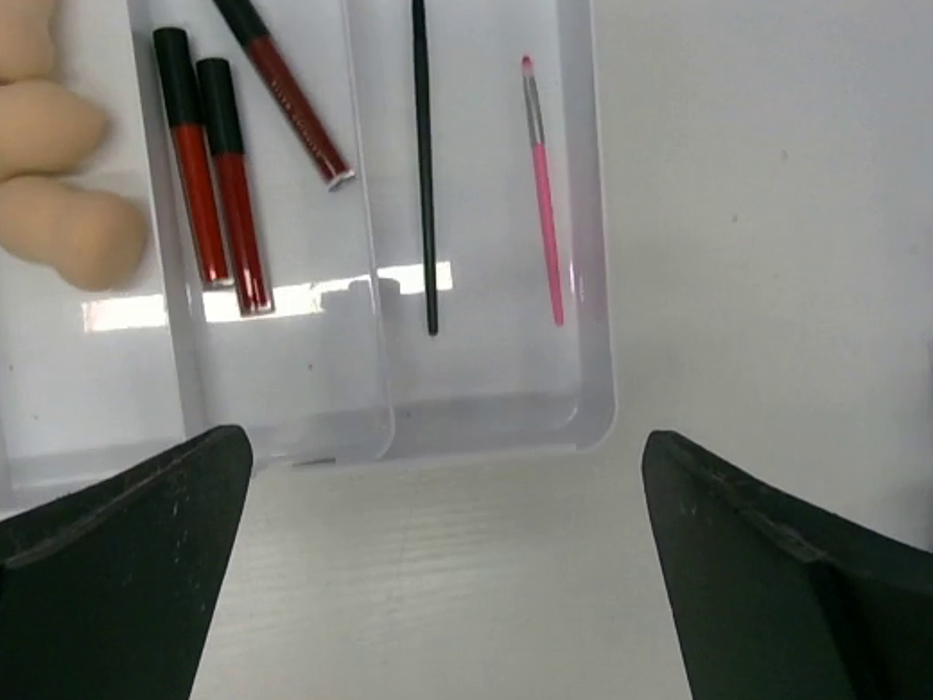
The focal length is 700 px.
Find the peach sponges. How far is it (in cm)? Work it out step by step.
Position in the image: (13, 117)
Opposite edges: (14, 174), (18, 81)
Span in the image = sqrt((18 - 14)^2 + (174 - 81)^2) = 93 px
Real span ≈ 3.3 cm
Distance from the camera = focal length * real span / span in the image = 700 * 3.3 / 93 = 24.8 cm
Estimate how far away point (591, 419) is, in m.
0.309
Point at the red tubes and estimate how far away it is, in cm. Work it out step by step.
Position in the image: (200, 169)
Opposite edges: (168, 28), (214, 286)
Span in the image = sqrt((214 - 168)^2 + (286 - 28)^2) = 262 px
Real span ≈ 10.0 cm
Distance from the camera = focal length * real span / span in the image = 700 * 10.0 / 262 = 26.7 cm
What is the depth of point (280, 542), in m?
0.308
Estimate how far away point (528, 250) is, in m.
0.312
